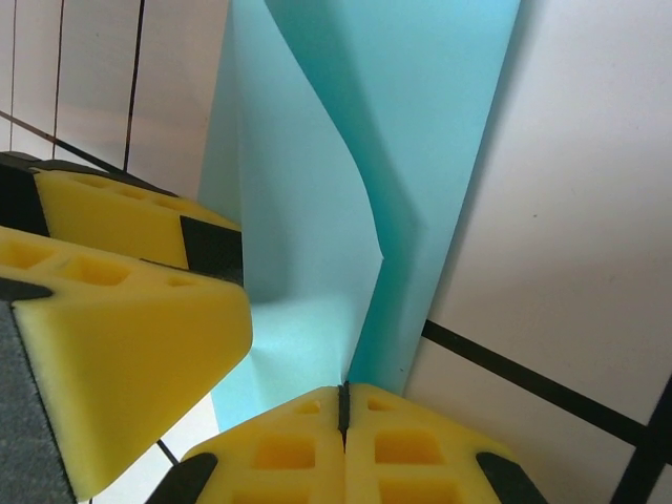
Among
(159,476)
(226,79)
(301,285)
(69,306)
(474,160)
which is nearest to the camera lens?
(69,306)

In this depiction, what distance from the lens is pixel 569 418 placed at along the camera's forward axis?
0.073 meters

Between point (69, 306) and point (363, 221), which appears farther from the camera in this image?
point (363, 221)

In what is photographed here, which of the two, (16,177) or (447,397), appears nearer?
(447,397)

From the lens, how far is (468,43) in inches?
3.19

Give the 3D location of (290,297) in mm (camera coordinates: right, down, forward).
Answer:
(-12, 11, 106)

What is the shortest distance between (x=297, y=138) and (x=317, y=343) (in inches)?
1.99

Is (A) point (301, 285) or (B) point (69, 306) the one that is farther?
(A) point (301, 285)

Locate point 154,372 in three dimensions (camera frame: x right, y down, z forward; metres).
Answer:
(-0.031, 0.020, 0.071)

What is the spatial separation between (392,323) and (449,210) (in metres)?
0.029

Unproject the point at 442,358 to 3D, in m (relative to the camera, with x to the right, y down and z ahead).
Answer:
(0.023, 0.022, 0.088)

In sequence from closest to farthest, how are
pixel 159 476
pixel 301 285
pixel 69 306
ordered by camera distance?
pixel 69 306
pixel 301 285
pixel 159 476

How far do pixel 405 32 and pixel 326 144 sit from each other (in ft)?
0.096

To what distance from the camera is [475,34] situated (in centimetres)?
8.0

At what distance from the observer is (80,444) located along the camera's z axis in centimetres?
6.3

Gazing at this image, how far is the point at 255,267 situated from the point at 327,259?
0.024m

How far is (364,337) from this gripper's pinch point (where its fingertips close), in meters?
0.017

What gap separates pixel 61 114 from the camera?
234mm

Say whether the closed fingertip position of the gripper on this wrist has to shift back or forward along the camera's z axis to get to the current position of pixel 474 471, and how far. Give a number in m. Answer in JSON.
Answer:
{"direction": "back", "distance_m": 0.035}

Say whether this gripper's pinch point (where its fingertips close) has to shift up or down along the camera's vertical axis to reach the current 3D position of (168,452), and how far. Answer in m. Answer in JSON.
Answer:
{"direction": "down", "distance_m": 0.045}

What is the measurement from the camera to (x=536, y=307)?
0.075 meters

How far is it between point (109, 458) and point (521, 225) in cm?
8.1

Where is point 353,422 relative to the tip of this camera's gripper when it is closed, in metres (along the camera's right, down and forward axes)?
(0.001, -0.005, -0.021)

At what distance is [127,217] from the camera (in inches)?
4.57

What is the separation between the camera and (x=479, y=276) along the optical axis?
8.2 centimetres

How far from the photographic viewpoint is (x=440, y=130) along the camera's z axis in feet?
0.282

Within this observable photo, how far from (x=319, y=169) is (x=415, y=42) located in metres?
0.034
